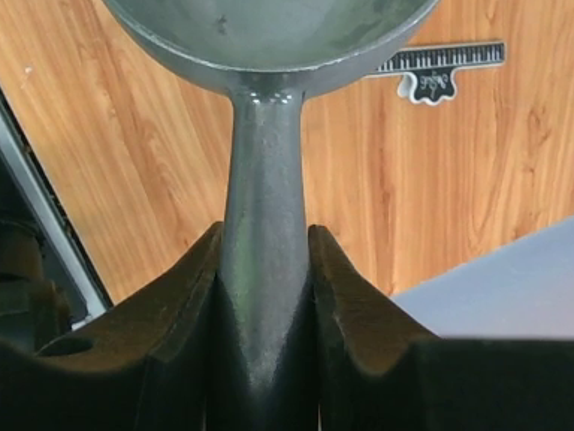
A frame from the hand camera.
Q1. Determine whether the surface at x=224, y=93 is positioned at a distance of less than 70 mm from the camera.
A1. nope

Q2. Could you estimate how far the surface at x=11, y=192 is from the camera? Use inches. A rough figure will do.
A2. about 15 in

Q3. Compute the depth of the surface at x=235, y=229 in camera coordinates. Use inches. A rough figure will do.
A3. about 4 in

